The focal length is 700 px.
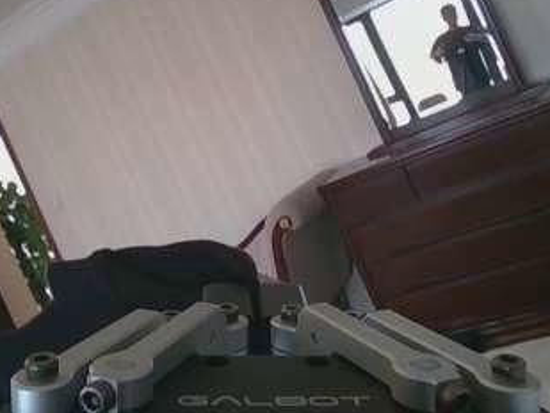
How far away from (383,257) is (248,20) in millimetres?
1381

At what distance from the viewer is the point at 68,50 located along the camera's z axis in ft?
13.18

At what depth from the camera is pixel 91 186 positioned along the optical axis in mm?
4248

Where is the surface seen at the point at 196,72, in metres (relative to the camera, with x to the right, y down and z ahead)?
(-0.424, -0.730, 3.725)

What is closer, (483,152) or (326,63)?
(483,152)

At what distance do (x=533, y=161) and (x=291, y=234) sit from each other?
3.283 ft

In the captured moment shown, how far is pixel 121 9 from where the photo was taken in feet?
12.43

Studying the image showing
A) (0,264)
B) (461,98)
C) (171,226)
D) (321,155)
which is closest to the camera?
(461,98)

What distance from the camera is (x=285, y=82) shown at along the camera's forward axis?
3551 millimetres

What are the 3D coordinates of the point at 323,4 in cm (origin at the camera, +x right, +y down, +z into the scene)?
(23.2, -96.8, 329.4)

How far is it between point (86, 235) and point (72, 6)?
4.703 feet

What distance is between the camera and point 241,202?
386.4 cm

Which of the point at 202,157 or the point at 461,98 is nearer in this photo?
the point at 461,98

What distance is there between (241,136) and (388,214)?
3.440ft

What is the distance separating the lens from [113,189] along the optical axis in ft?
13.72

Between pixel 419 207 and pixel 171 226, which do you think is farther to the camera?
pixel 171 226

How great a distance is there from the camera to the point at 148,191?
4084mm

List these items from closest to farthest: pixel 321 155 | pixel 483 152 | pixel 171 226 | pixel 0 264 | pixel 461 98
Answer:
pixel 483 152 → pixel 461 98 → pixel 321 155 → pixel 171 226 → pixel 0 264

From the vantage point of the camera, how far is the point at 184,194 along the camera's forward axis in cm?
399.5

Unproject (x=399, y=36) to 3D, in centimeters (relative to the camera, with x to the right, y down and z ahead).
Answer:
(57.7, -78.9, 322.5)

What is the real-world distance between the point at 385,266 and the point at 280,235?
0.49 metres

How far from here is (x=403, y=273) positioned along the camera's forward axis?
121.84 inches

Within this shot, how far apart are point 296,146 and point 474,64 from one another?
3.206ft
